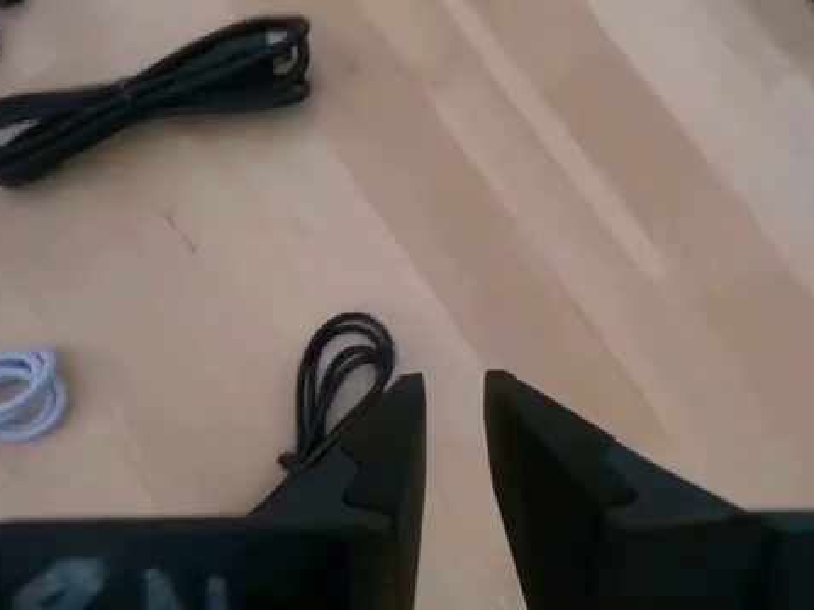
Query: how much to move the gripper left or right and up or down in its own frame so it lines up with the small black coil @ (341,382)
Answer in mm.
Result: The alignment correction needed for the small black coil @ (341,382) in the end effector's frame is 37 millimeters left and 51 millimeters down.
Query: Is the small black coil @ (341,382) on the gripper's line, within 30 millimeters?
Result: No
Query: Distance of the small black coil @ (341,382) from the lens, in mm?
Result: The small black coil @ (341,382) is at a depth of 224 millimeters.
